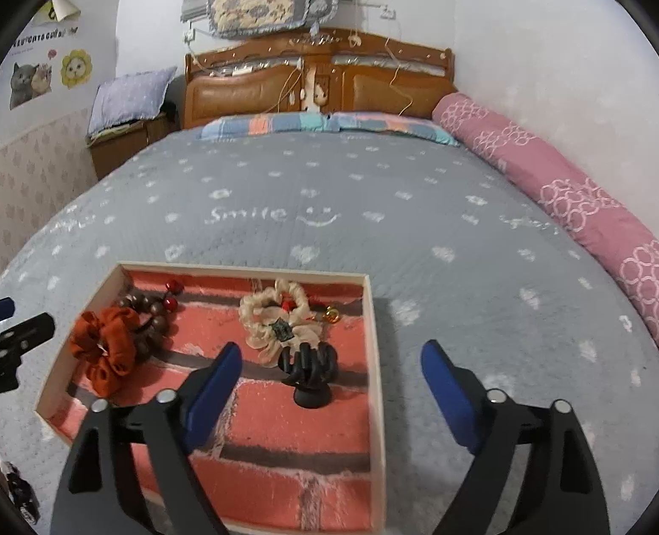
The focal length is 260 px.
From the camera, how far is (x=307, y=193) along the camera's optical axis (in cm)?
52.6

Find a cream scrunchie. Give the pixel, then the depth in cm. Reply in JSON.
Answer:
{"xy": [274, 321], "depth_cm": 23.5}

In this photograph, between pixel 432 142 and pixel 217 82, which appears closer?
pixel 432 142

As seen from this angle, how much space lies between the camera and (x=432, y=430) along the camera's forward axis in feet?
0.573

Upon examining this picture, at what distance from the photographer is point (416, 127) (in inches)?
44.45

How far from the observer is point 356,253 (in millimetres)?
365

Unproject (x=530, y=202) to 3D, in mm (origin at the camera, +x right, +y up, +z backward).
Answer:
(617, 204, -610)

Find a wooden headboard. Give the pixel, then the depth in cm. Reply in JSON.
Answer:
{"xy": [321, 82], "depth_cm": 128.9}

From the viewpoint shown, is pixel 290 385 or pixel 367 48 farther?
pixel 367 48

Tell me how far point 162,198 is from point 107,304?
1.208 ft

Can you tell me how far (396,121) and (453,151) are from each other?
361mm

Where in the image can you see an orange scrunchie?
(107, 344)

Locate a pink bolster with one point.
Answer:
(576, 196)

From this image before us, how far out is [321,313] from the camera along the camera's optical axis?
0.888 feet

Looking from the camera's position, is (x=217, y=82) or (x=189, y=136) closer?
(x=189, y=136)

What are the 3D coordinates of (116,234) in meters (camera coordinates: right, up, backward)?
(-0.436, 0.070, -0.400)

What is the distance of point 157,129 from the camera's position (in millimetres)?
1217

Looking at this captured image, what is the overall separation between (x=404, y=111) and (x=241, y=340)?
62.66 inches

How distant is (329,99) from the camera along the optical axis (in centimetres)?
134.3

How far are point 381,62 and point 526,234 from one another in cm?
151.1

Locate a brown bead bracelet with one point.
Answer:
(153, 315)

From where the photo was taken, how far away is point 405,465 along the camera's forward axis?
0.502 feet

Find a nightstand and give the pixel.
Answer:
(121, 141)
